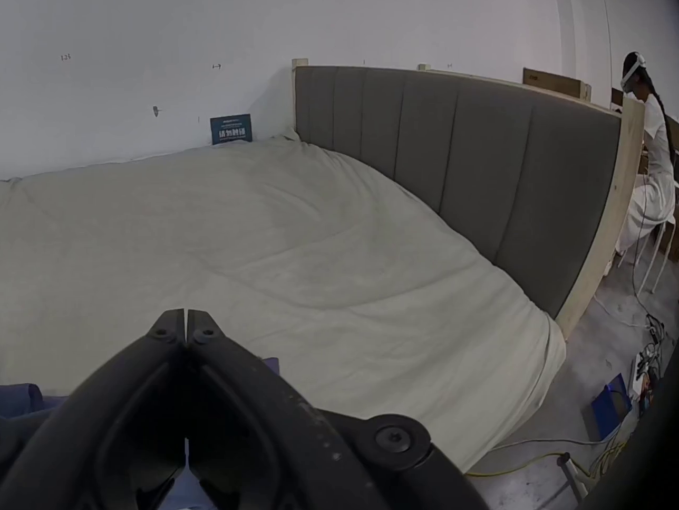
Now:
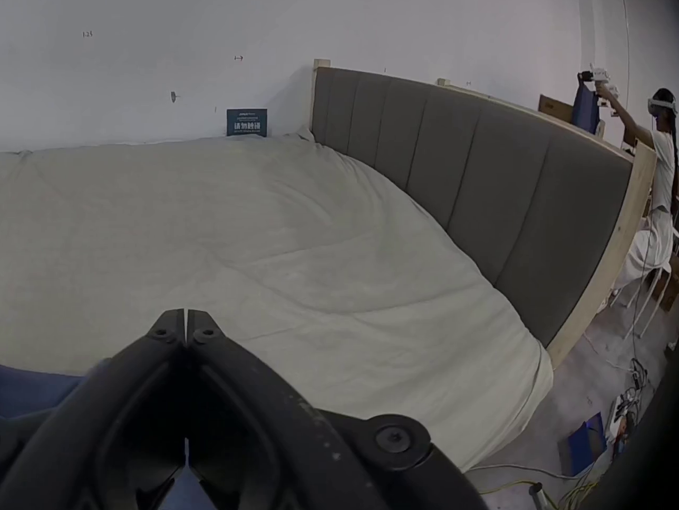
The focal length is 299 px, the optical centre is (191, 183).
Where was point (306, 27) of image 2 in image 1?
[280, 29]
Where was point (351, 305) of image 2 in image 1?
[346, 299]
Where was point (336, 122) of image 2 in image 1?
[319, 119]
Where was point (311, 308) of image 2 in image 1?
[305, 306]
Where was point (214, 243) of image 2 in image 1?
[204, 251]
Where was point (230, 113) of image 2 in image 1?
[213, 121]
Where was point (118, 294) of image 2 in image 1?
[111, 310]
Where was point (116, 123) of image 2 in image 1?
[101, 143]
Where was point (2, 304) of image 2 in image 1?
out of view
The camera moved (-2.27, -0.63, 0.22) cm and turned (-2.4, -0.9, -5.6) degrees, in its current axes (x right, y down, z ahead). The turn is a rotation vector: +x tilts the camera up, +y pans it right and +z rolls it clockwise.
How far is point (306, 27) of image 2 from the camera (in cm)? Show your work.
Match in image 1: (280, 29)
Lens distortion: too large to triangulate
Depth ≈ 110.5 cm
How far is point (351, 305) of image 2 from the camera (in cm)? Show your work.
Match in image 1: (346, 299)
Lens distortion: too large to triangulate
Depth ≈ 37.8 cm
